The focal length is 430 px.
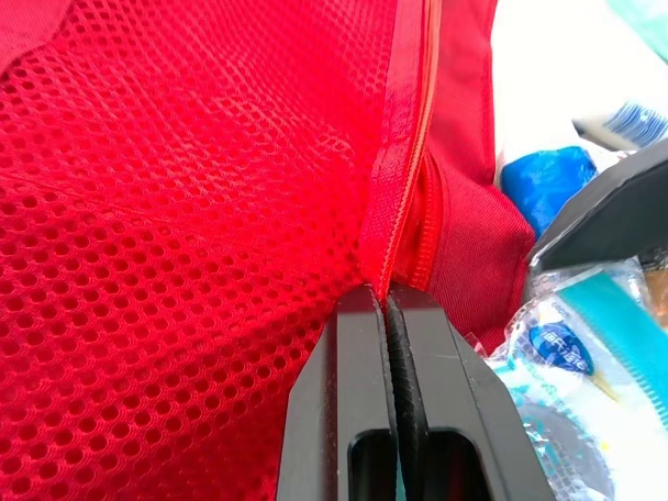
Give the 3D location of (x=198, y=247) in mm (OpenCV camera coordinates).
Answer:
(-30, -1, 96)

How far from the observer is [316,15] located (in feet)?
0.451

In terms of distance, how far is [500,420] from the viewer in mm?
60

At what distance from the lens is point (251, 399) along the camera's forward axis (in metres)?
0.088

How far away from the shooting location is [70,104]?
0.106 m

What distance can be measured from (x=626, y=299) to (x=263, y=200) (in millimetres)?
95

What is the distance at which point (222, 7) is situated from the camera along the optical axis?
14.2 centimetres

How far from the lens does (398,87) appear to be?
120 millimetres

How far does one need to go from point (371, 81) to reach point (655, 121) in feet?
0.486

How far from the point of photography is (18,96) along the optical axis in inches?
3.99

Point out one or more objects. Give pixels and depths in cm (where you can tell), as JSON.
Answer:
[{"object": "zip", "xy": [424, 114], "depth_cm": 10.8}, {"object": "mesh", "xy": [193, 212]}]

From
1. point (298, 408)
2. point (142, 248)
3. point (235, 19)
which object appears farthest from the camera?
point (235, 19)

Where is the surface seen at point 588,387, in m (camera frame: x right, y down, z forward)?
(0.058, 0.031, 0.097)

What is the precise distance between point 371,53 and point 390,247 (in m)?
0.067

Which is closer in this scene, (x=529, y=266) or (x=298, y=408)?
(x=298, y=408)

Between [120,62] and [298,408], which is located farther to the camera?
[120,62]

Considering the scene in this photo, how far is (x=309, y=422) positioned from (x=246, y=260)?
4.6 centimetres

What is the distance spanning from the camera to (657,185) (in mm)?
110
